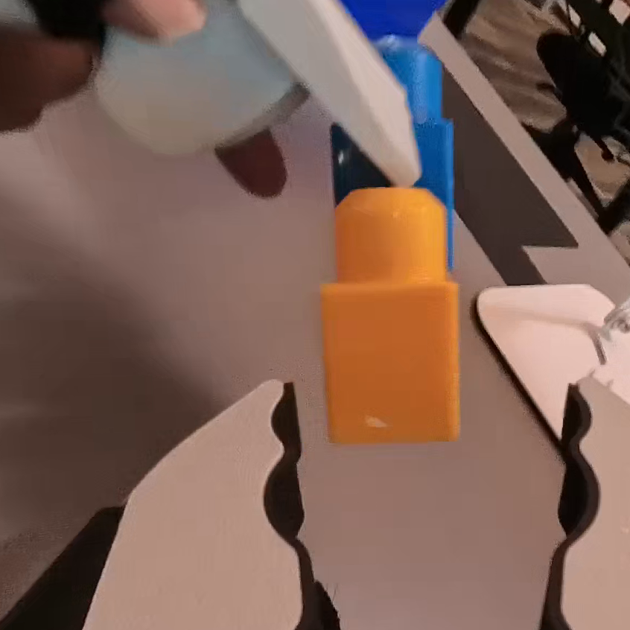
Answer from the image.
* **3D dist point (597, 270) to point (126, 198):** 357 millimeters
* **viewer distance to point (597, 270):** 469 millimeters
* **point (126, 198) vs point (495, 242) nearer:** point (126, 198)
